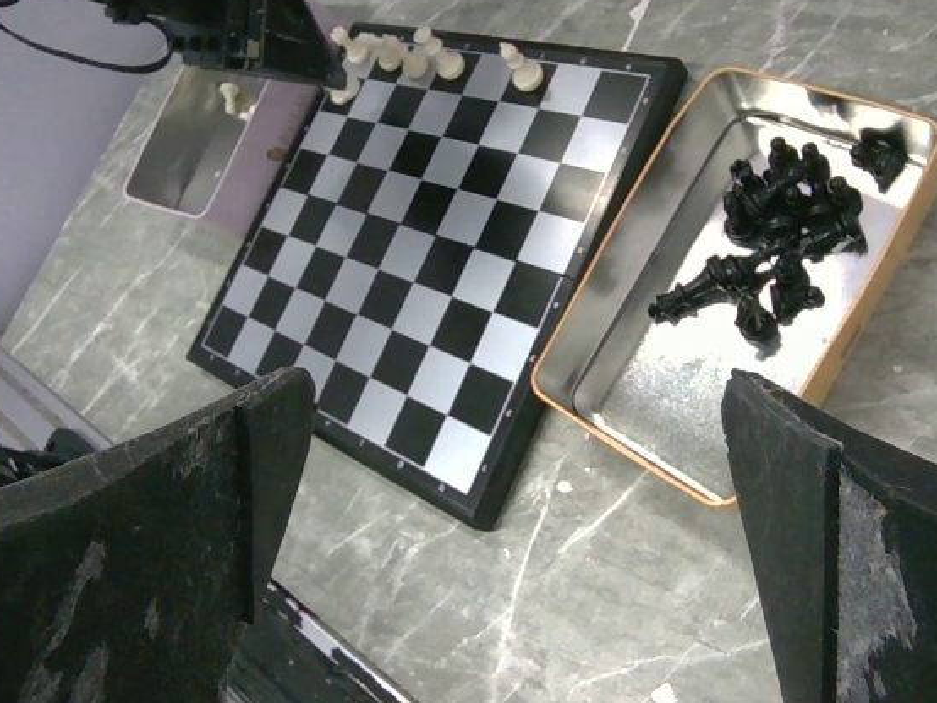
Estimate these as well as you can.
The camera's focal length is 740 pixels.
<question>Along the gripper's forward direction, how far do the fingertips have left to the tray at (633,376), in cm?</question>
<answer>13.6cm</answer>
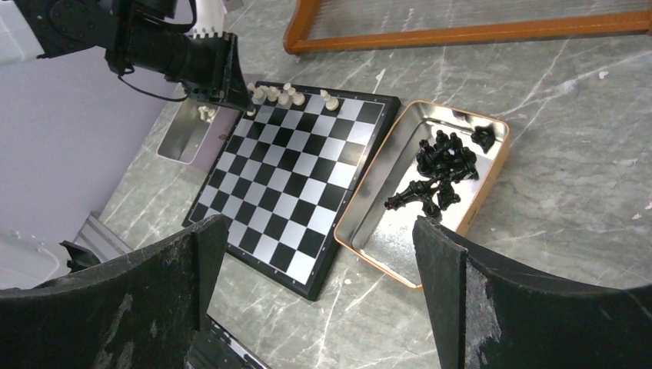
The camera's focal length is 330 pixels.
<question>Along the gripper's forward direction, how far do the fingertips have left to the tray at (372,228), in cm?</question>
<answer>13.8cm</answer>
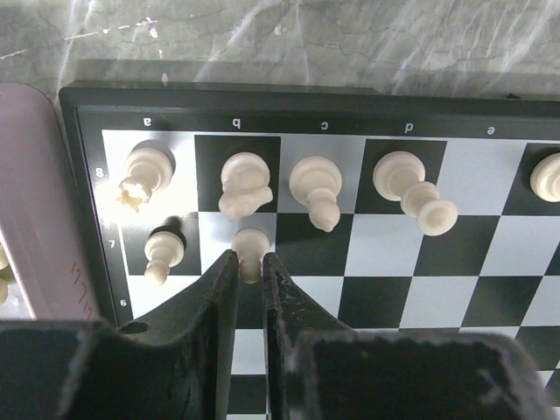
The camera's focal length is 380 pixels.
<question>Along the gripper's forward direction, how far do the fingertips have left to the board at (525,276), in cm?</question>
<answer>0.7cm</answer>
